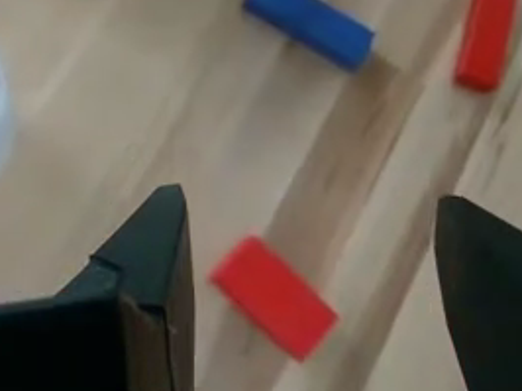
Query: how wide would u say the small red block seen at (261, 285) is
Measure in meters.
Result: 0.030 m.
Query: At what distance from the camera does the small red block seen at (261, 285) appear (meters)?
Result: 0.314 m.
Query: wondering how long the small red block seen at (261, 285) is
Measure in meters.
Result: 0.061 m.
